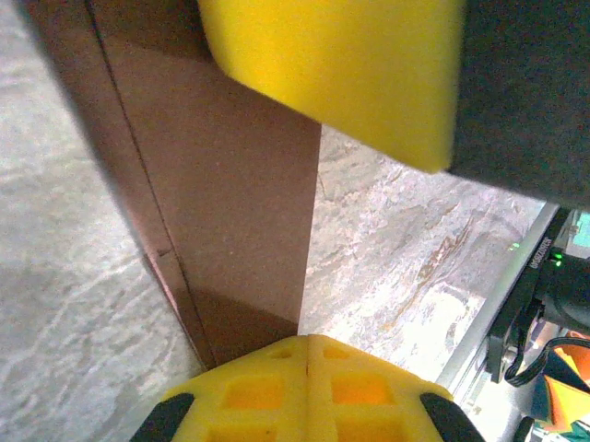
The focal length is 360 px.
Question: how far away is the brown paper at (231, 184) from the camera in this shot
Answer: roughly 2.6 inches

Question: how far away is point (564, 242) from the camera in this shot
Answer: roughly 14.5 inches

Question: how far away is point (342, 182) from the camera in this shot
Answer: roughly 3.6 inches

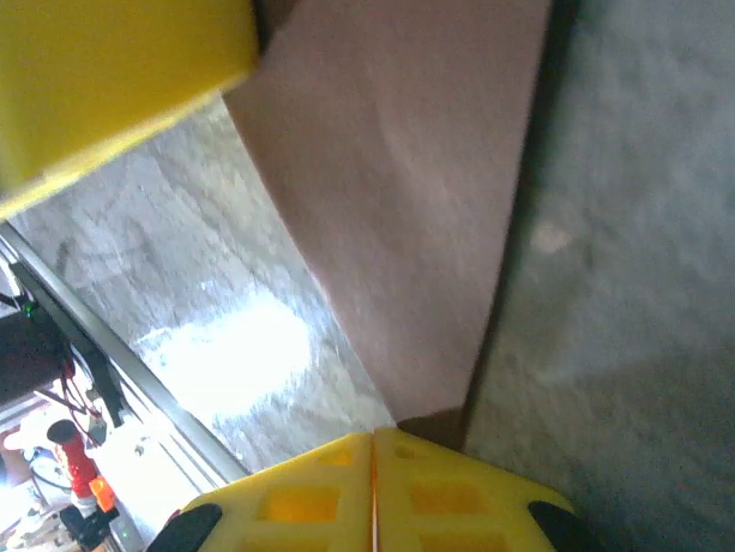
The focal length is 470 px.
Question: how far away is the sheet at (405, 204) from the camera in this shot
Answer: roughly 2.5 inches

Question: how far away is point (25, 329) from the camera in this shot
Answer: roughly 13.8 inches

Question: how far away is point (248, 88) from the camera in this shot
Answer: roughly 3.1 inches

